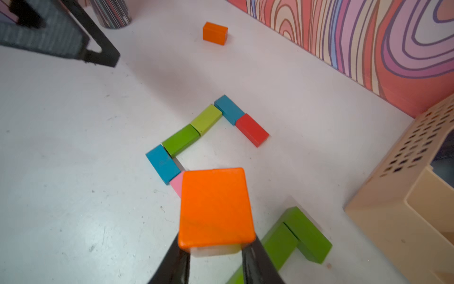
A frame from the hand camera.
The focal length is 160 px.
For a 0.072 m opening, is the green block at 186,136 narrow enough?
yes

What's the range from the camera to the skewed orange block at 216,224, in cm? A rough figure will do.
7 cm

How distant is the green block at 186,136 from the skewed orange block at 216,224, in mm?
224 mm

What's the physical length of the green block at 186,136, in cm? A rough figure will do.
6 cm

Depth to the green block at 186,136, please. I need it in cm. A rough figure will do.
28 cm

